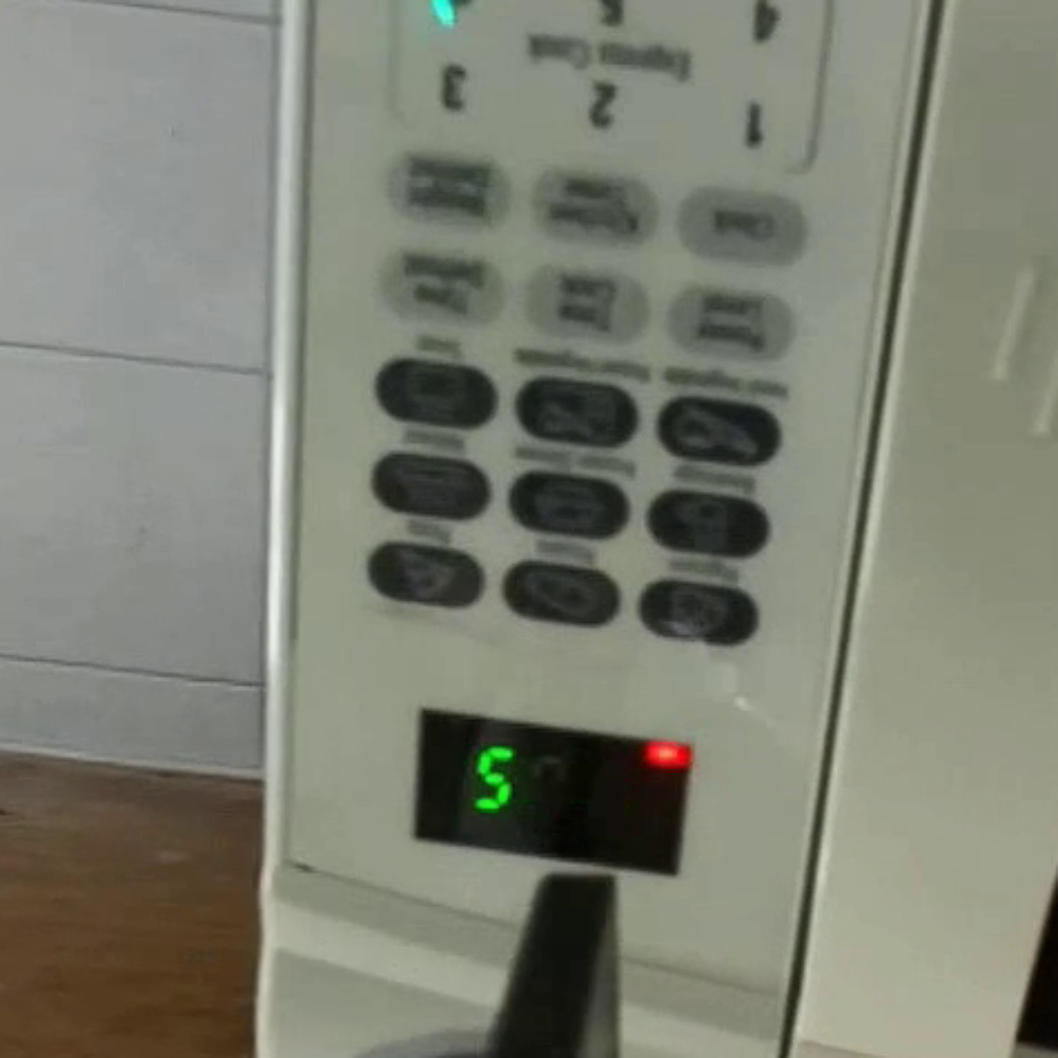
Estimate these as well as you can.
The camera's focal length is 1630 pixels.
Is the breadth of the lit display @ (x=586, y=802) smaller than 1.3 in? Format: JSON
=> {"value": true}
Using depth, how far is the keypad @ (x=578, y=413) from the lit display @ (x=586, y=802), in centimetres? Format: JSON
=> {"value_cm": 4.9}
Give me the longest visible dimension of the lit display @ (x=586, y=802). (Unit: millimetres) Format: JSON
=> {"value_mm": 34}
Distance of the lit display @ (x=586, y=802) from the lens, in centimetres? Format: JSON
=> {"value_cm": 20.8}
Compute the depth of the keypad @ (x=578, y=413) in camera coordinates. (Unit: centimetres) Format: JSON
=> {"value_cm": 19.4}
